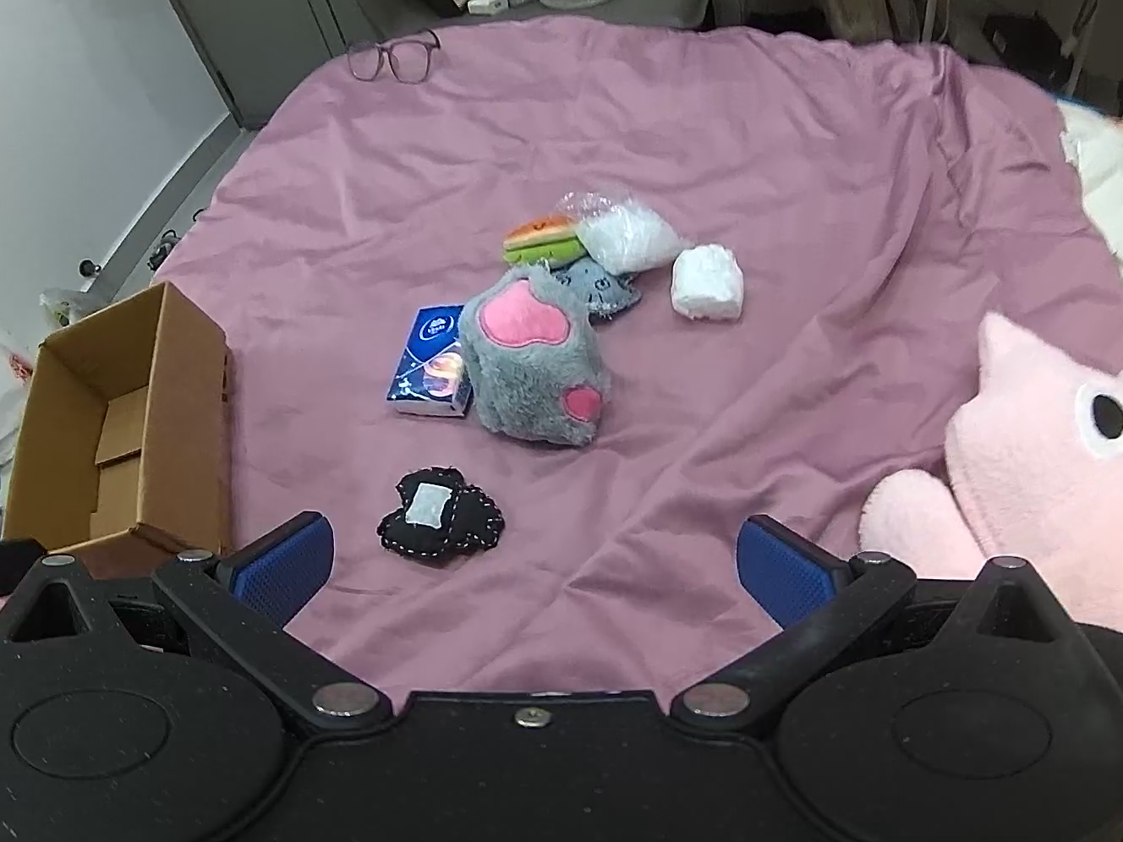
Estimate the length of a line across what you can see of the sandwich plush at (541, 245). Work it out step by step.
True size: about 5.4 cm
Edges: (503, 256), (579, 236)
Apparent size = sqrt((579 - 503)^2 + (256 - 236)^2) = 79 px
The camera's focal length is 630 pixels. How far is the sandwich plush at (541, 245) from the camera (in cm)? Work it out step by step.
Depth = focal length * true size / apparent size = 630 * 5.4 / 79 = 43.1 cm
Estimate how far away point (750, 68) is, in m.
0.523
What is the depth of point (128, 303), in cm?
40.9
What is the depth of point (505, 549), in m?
0.333
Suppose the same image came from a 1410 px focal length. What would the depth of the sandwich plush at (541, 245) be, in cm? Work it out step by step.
Depth = focal length * true size / apparent size = 1410 * 5.4 / 79 = 96.4 cm
